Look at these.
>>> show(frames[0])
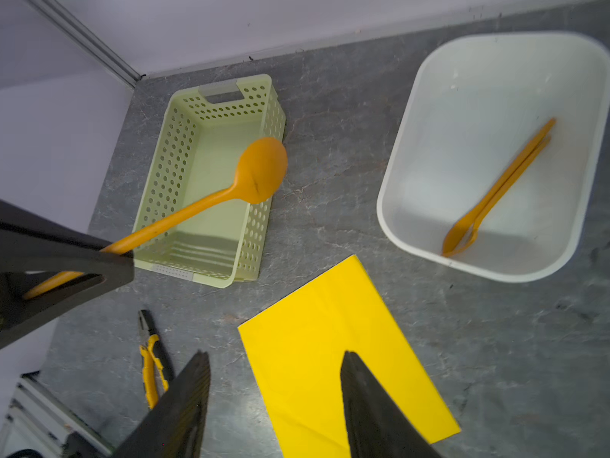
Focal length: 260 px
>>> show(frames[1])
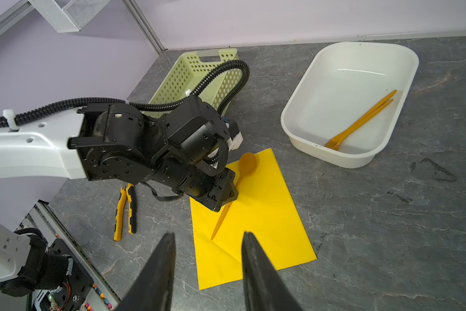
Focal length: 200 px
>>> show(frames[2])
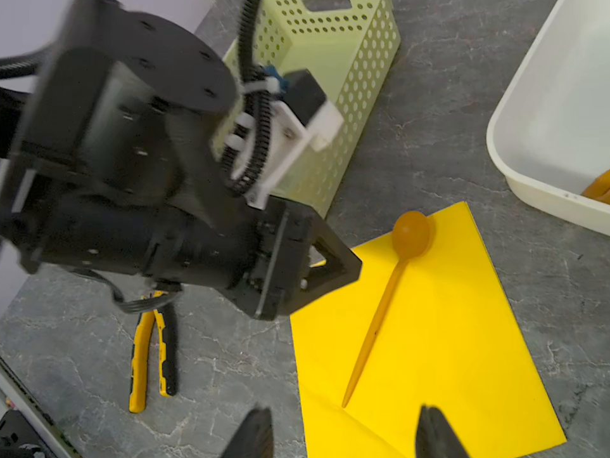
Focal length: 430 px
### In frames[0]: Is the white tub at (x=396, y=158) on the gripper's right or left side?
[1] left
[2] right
2

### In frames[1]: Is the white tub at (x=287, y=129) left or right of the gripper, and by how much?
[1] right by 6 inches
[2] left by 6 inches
1

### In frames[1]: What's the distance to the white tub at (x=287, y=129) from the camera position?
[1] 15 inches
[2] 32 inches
1

